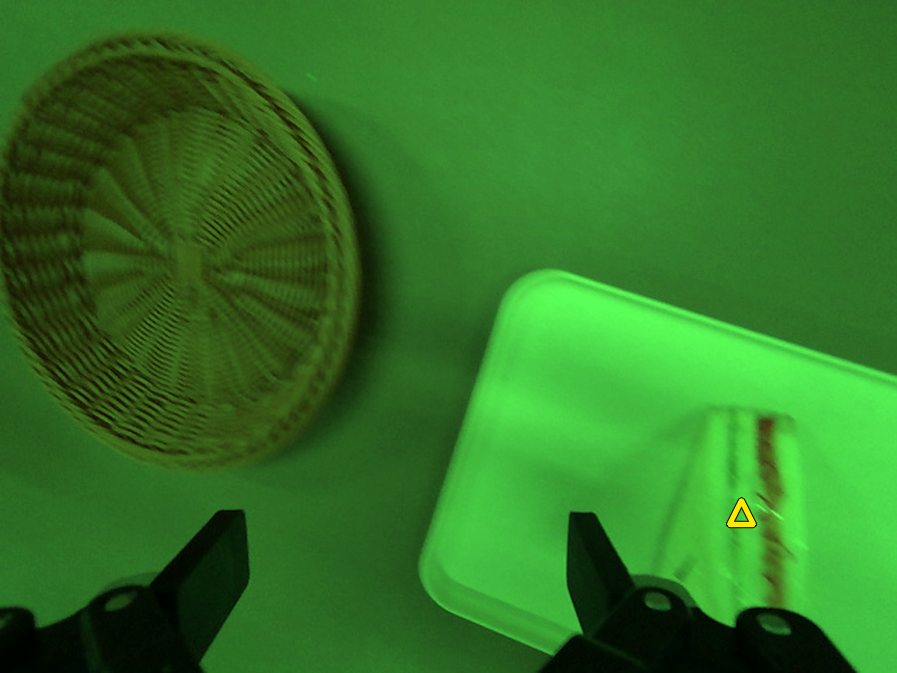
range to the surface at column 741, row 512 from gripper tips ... 22.8 cm
